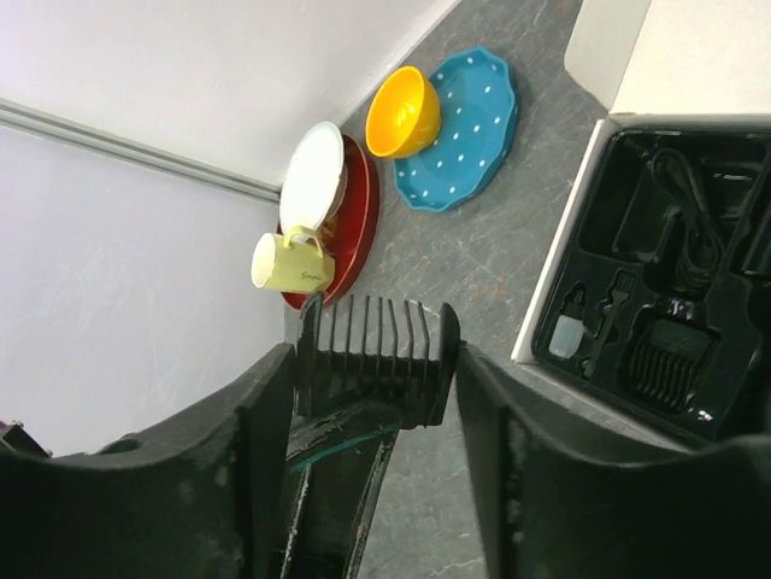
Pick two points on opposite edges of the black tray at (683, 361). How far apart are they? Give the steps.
Actual size: about 20.7 cm
Edge pixels: (651, 127), (651, 423)
Size in the image = 423 - 127 = 296 px
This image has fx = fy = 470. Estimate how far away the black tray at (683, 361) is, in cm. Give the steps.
Distance = focal length * actual size / size in the image = 470 * 20.7 / 296 = 32.9 cm
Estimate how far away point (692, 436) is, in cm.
28.5
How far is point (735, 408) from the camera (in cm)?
27.4
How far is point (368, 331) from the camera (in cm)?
14.6
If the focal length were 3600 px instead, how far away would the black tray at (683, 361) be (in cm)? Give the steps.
Distance = focal length * actual size / size in the image = 3600 * 20.7 / 296 = 251.8 cm
